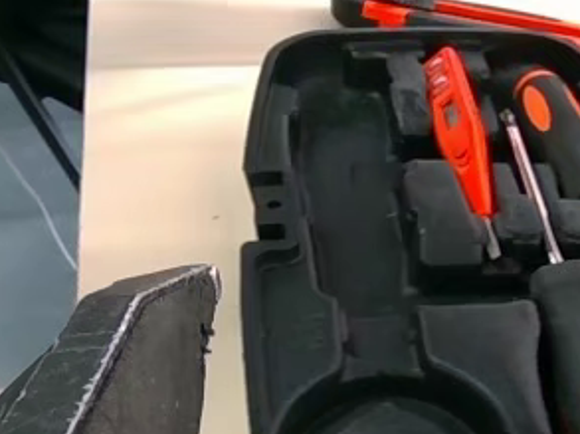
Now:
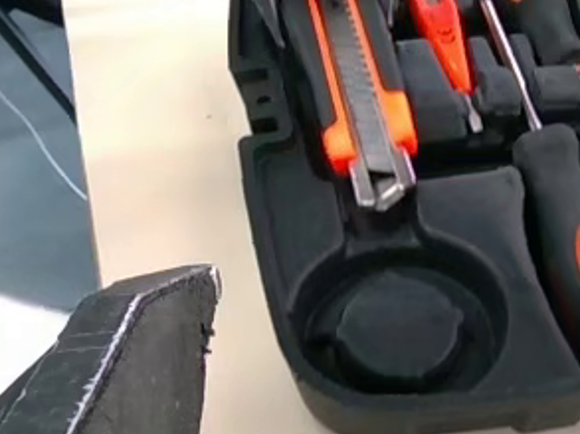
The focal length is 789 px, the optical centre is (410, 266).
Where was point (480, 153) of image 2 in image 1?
[495, 283]
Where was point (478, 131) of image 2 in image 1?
[494, 258]
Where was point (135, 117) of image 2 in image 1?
[139, 211]
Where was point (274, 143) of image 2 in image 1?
[278, 252]
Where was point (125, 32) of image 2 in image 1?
[143, 126]
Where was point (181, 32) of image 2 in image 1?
[199, 131]
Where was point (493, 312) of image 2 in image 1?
out of view
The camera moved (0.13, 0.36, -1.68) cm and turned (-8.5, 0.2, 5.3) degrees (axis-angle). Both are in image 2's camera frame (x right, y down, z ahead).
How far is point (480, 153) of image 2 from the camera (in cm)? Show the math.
In image 1: (495, 283)
Lens distortion: small
Corrected for the turn = (495, 283) rotated by (8.5, -0.2, -5.3) degrees = (489, 158)
Shift in x = 489 − 480 = 9 px, too small to triangulate
Depth ≈ 26.2 cm
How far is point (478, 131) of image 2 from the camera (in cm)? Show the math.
In image 1: (494, 258)
Lens distortion: small
Corrected for the turn = (494, 258) rotated by (8.5, -0.2, -5.3) degrees = (486, 132)
Shift in x = 486 − 478 = 8 px, too small to triangulate
Depth ≈ 26.2 cm
